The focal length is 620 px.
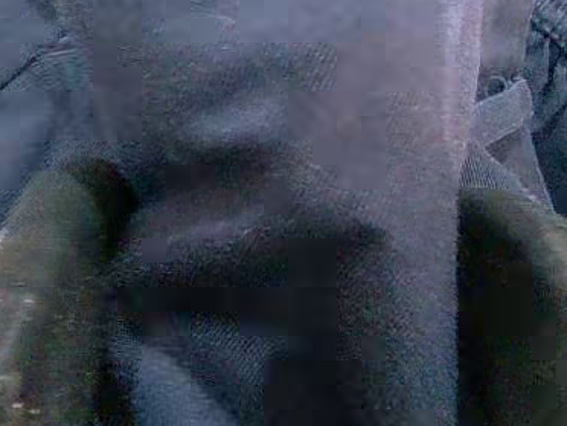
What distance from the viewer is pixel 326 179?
77mm

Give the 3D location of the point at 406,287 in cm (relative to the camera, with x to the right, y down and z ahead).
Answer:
(1.4, 0.9, 7.5)

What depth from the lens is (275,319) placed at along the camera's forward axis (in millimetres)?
83

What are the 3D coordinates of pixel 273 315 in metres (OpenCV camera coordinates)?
(-0.001, 0.013, 0.083)

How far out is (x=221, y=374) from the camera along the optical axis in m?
0.09

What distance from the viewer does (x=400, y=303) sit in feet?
0.25

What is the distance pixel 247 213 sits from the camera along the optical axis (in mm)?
80

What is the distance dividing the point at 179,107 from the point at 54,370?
0.124ft

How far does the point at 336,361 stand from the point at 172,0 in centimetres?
5.2

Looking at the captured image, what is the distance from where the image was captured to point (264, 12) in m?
0.08

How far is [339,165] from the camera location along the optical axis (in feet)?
0.25

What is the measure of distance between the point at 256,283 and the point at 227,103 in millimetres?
24

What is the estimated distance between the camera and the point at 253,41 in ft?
0.26

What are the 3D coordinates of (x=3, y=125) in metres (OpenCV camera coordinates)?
(-0.049, -0.015, 0.105)

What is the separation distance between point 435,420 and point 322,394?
14 mm

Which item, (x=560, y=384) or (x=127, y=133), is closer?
(x=560, y=384)

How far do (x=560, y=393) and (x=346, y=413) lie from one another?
0.02 metres

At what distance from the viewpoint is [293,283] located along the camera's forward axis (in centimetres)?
8.0

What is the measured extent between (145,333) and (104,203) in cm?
1.9
